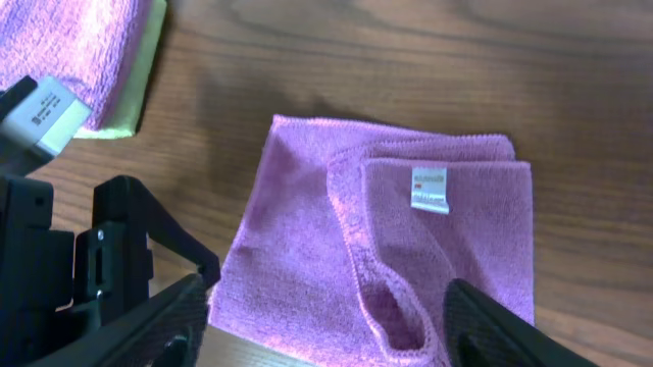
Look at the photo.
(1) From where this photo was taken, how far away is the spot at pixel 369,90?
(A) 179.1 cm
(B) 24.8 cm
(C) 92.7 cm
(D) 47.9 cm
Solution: B
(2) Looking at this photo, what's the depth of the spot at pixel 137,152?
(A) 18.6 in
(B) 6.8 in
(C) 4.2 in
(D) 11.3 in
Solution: D
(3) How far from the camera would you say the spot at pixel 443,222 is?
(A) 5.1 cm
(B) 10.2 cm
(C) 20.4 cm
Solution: C
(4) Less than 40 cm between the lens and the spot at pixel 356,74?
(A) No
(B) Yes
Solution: B
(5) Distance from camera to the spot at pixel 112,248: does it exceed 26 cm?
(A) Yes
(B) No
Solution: B
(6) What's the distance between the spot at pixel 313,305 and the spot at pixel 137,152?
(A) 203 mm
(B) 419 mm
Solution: A
